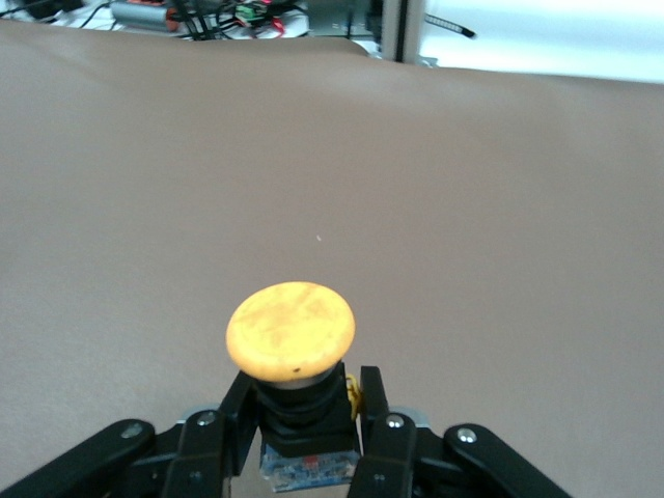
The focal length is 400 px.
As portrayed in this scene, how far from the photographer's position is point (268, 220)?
1.019ft

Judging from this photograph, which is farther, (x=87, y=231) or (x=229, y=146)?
(x=229, y=146)

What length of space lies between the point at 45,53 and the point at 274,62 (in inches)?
12.16

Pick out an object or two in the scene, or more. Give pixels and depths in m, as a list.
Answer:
- button (292, 330): 0.117 m

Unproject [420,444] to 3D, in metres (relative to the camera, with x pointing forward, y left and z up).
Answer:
(0.114, -0.024, -0.055)

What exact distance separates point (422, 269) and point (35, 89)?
0.484 meters

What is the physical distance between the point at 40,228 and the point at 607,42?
65.1cm

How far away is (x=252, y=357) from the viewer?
110 mm

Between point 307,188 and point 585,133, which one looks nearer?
point 307,188

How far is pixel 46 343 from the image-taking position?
0.814 ft

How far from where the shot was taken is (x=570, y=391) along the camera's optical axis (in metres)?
0.219

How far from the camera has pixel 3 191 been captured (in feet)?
1.127

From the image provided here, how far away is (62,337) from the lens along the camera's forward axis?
9.86 inches

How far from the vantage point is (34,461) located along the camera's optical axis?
0.672ft

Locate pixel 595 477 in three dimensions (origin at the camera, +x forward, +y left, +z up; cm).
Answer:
(19.2, -12.5, -10.8)

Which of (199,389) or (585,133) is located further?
(585,133)

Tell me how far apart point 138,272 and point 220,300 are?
0.222 ft

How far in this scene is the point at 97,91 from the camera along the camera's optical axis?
1.476 feet
